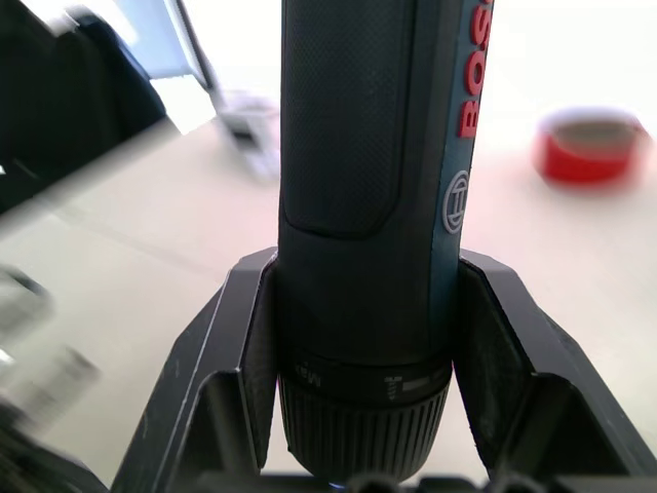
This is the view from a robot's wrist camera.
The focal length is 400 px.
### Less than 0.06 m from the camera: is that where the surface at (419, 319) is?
no

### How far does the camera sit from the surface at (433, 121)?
0.062 m

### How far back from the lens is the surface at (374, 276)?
0.069 m

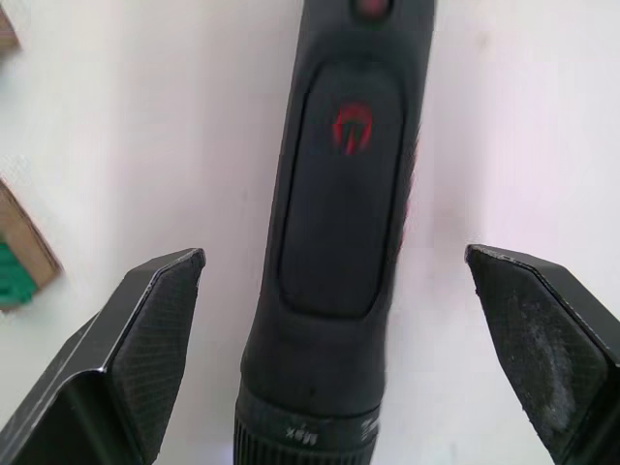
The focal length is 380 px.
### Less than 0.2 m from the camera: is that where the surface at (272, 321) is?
yes

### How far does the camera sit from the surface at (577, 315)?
0.063 m

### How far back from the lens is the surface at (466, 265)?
0.109 m

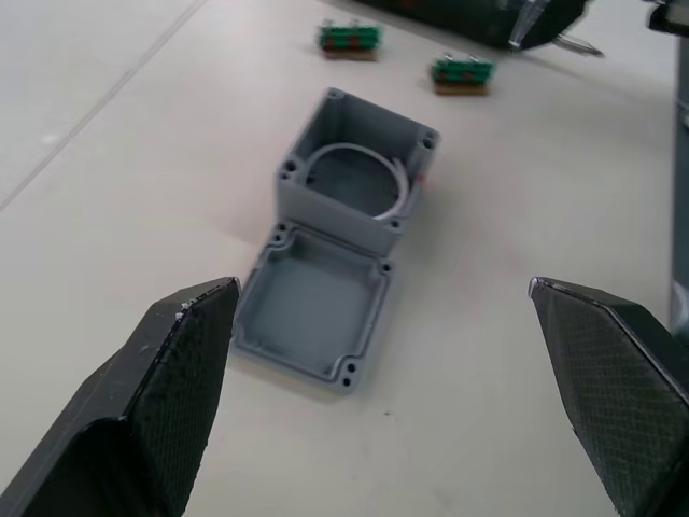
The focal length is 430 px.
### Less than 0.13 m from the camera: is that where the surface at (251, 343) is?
no

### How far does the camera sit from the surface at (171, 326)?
0.069 m

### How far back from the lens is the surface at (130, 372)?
0.061 m

